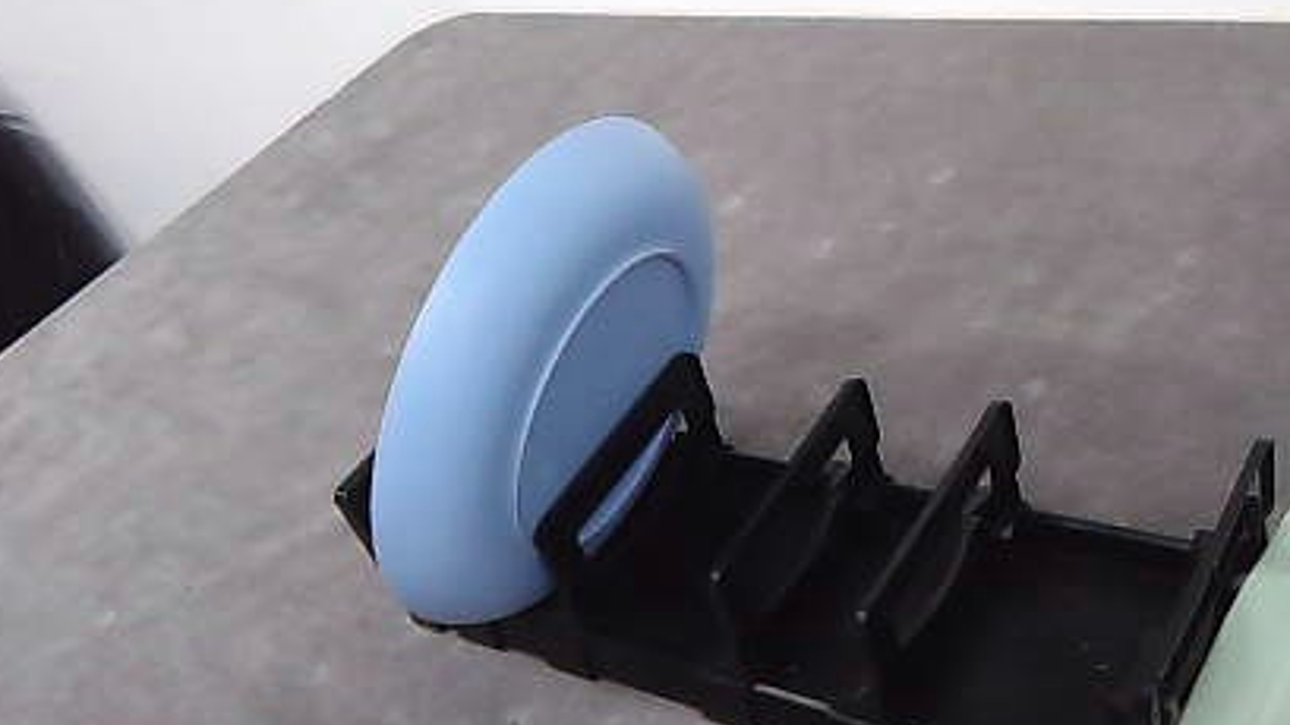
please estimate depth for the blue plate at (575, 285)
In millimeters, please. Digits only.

465

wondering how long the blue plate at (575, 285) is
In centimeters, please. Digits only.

18.3

